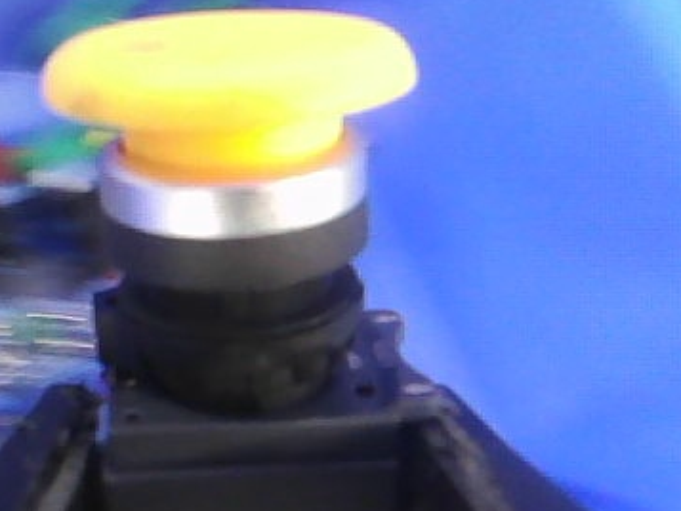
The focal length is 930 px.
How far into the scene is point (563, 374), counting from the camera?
31.3 centimetres
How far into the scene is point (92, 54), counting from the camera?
9.2 centimetres
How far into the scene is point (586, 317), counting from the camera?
29.4 centimetres
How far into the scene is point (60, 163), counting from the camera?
29.5 centimetres
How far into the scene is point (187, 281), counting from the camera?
9.6 centimetres
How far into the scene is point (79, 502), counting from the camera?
9.5 centimetres
